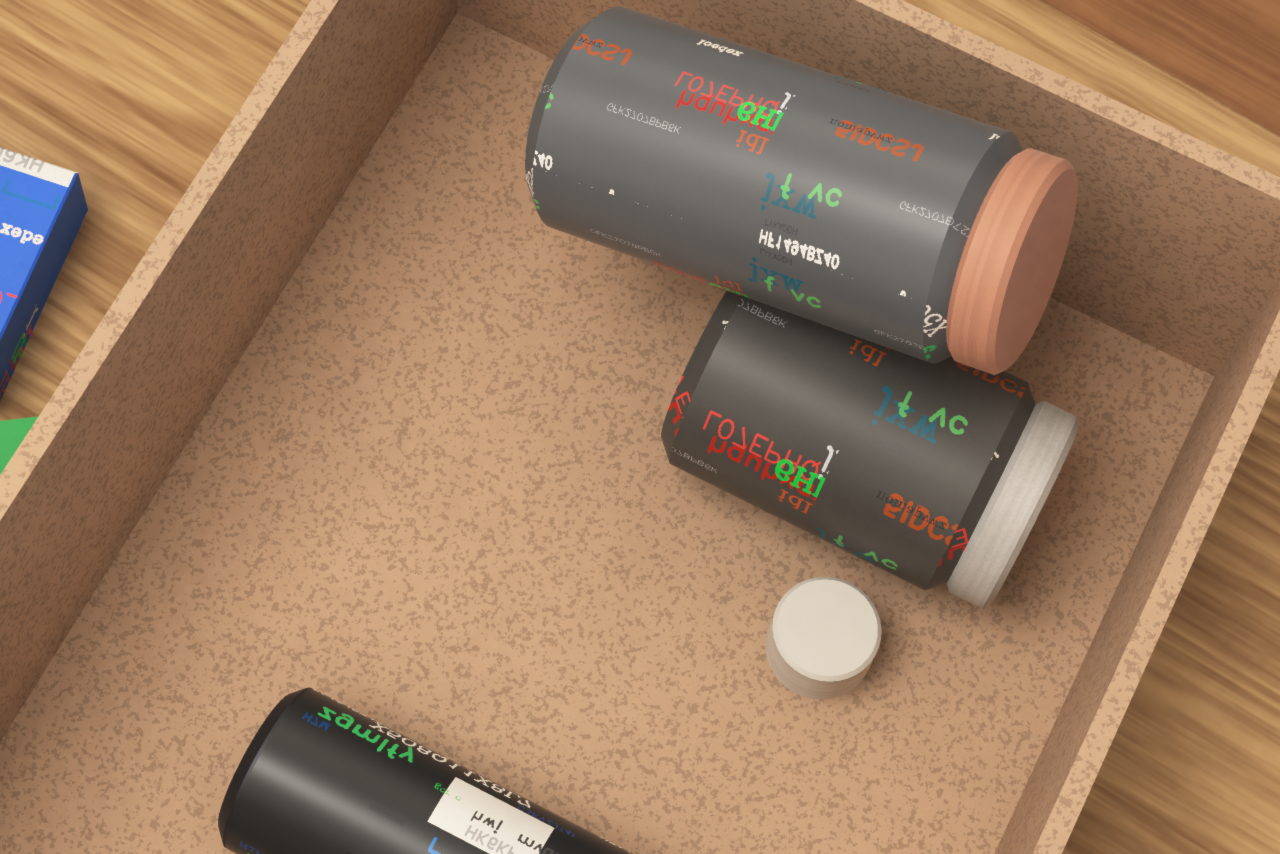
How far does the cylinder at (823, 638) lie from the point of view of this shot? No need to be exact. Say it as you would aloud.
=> eighty-two centimetres
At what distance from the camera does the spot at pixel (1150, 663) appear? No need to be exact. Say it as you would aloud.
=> eighty-five centimetres
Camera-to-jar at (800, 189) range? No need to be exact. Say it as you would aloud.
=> seventy-six centimetres
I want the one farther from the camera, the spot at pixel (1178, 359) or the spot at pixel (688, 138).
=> the spot at pixel (1178, 359)
